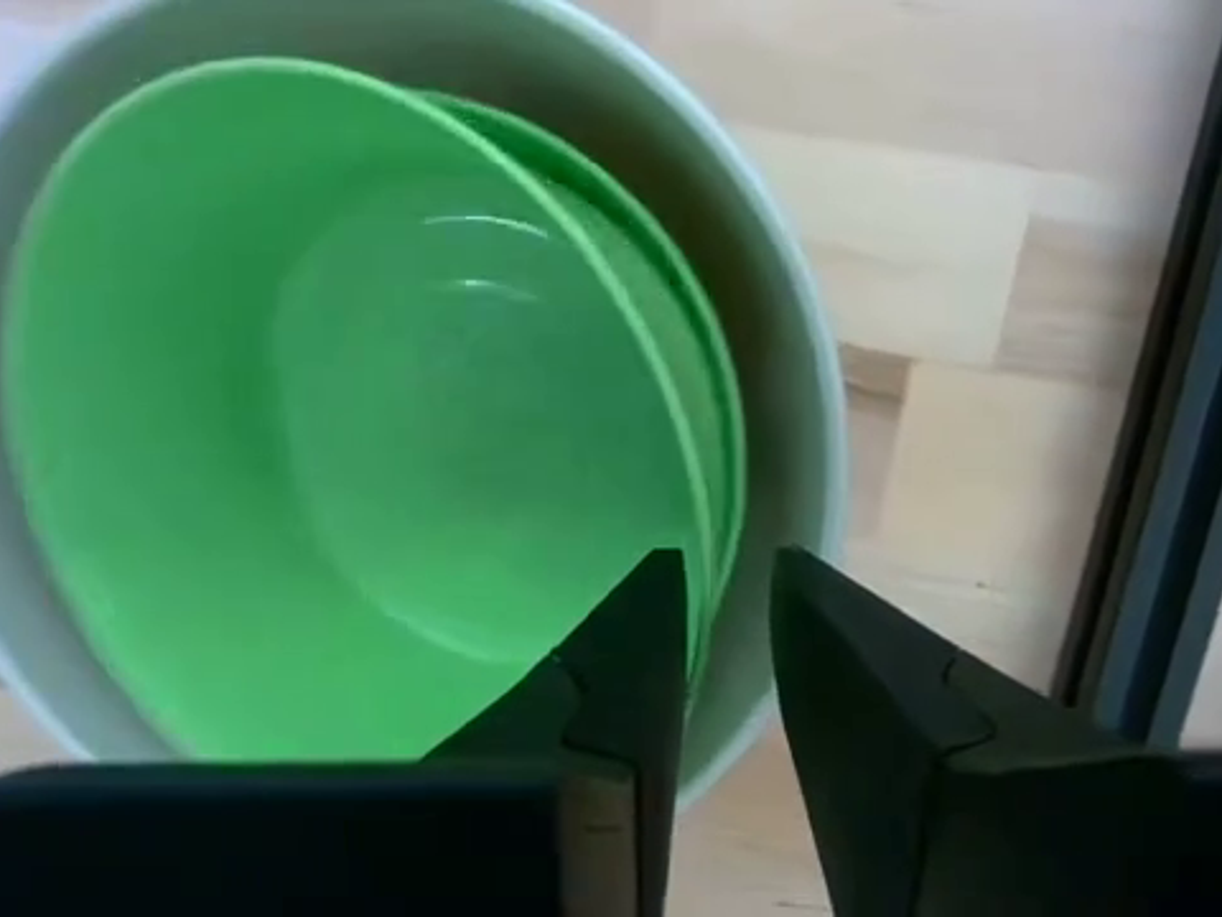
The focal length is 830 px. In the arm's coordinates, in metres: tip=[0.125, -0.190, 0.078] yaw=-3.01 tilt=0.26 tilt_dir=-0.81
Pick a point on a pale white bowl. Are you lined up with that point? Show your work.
Pale white bowl: at (525, 54)
Going straight down, the gripper lands at: (759, 540)
Error right in the picture ≈ -0.036 m
Error up in the picture ≈ 0.075 m
Picture right, in the arm's axes = (cos(yaw), sin(yaw)) = (cos(-3.01), sin(-3.01)) = (-0.991, -0.131)
Picture up, in the arm's axes = (-sin(yaw), cos(yaw)) = (0.131, -0.991)
Move = error right × picture right + error up × picture up = -0.036 × (-0.991, -0.131) + 0.075 × (0.131, -0.991) = (0.046, -0.070) m
New position = tip + move = (0.125, -0.190) + (0.046, -0.070) = (0.171, -0.260) m
Distance to move = √(0.046² + (-0.070)²) = 0.084 m
Lined up (within 0.02 m)? 0.084 ≥ 0.02, so no
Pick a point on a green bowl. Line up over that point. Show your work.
Green bowl: at (350, 492)
Going straight down, the gripper lands at: (759, 540)
Error right in the picture ≈ -0.084 m
Error up in the picture ≈ 0.001 m
Picture right, in the arm's axes = (cos(yaw), sin(yaw)) = (cos(-3.01), sin(-3.01)) = (-0.991, -0.131)
Picture up, in the arm's axes = (-sin(yaw), cos(yaw)) = (0.131, -0.991)
Move = error right × picture right + error up × picture up = -0.084 × (-0.991, -0.131) + 0.001 × (0.131, -0.991) = (0.083, 0.010) m
New position = tip + move = (0.125, -0.190) + (0.083, 0.010) = (0.208, -0.180) m
Distance to move = √(0.083² + 0.010²) = 0.084 m
Lined up to begin with (within 0.02 m)? 0.084 ≥ 0.02, so no
